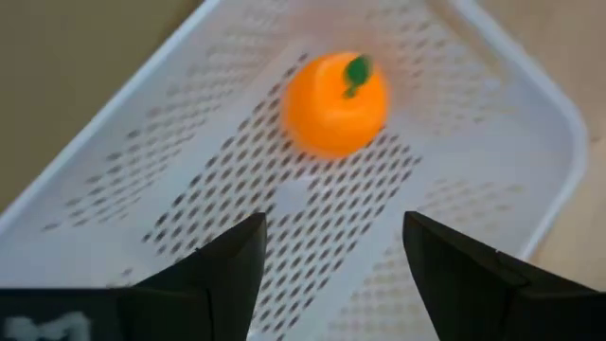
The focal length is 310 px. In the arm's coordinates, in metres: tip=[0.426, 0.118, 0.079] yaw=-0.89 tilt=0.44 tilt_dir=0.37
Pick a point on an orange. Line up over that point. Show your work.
Orange: at (335, 100)
Where the gripper would land: (303, 210)
Gap right in the image: about 0.009 m
Gap up in the image: about 0.054 m
Image right, in the arm's axes = (cos(yaw), sin(yaw)) = (cos(-0.89), sin(-0.89)) = (0.629, -0.777)
Image up, in the arm's axes = (-sin(yaw), cos(yaw)) = (0.777, 0.629)
Move = gap right * image right + gap up * image up = 0.009 * (0.629, -0.777) + 0.054 * (0.777, 0.629) = (0.048, 0.027) m
New position = tip + move = (0.426, 0.118) + (0.048, 0.027) = (0.474, 0.145) m
Distance to move = sqrt(0.048^2 + 0.027^2) = 0.055 m
Lined up before the move (within 0.02 m)? 0.055 >= 0.02, so no
